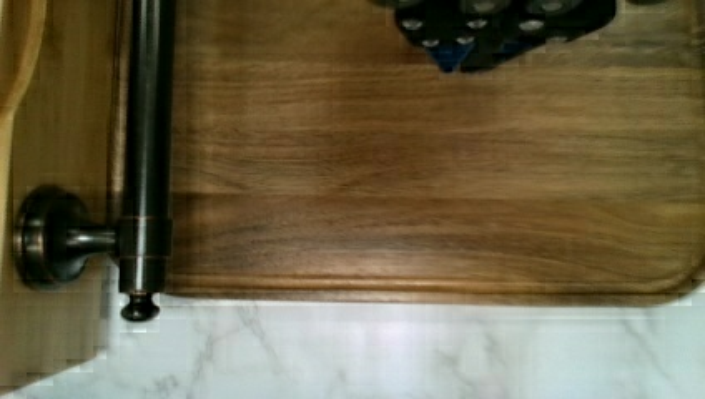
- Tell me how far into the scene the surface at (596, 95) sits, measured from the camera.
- 33 cm.
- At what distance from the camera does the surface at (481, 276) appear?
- I'd estimate 31 cm.
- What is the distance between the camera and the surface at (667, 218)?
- About 32 cm.
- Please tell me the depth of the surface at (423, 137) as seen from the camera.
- Around 32 cm.
